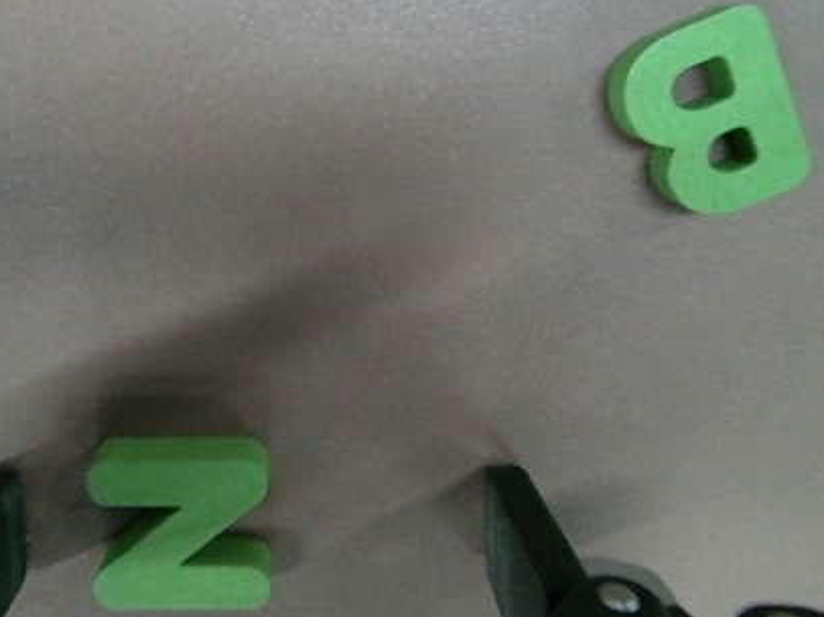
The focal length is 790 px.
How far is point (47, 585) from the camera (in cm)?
14.7
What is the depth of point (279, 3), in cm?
12.7
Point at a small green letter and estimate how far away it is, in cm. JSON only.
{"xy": [729, 153], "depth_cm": 13.0}
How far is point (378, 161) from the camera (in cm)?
13.2
